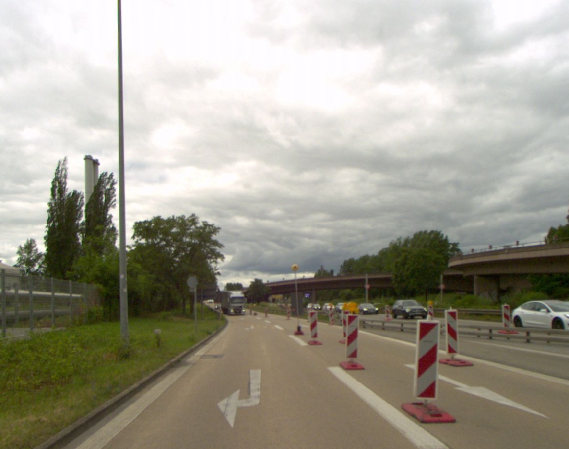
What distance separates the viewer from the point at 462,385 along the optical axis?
8489 mm

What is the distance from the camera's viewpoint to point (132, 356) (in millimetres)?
11850

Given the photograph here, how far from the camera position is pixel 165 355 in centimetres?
1294

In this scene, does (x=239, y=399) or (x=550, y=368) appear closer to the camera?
(x=239, y=399)

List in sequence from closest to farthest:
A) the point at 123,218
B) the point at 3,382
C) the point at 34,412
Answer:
the point at 34,412 → the point at 3,382 → the point at 123,218

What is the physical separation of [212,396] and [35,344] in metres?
7.97

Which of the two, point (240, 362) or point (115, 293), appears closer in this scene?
point (240, 362)

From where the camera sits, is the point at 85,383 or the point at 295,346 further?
the point at 295,346

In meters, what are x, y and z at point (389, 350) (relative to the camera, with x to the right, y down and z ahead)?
(3.41, 4.23, 14.58)

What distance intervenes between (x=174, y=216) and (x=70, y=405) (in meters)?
41.2

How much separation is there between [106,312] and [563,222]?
257 feet

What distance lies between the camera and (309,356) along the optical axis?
13.5 metres

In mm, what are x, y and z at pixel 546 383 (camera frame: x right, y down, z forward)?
(4966, 3065, 8511)

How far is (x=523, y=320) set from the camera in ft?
71.9

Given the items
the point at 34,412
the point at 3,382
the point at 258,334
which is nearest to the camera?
the point at 34,412

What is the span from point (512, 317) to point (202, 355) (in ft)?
45.9

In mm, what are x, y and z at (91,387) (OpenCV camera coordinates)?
(-3788, 3148, 7988)

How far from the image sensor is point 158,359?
1210 cm

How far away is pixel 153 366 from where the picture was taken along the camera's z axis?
34.3 ft

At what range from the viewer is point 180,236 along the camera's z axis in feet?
139

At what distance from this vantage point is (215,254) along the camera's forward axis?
145 ft

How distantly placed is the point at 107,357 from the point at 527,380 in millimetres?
9823

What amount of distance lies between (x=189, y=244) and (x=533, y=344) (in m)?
31.7
